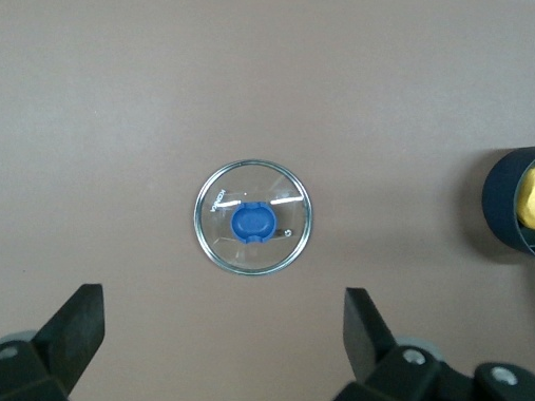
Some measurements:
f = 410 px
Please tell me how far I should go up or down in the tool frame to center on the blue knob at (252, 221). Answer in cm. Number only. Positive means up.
-5.9
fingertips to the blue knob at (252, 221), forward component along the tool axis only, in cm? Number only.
38.5
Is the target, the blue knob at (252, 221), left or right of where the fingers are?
right
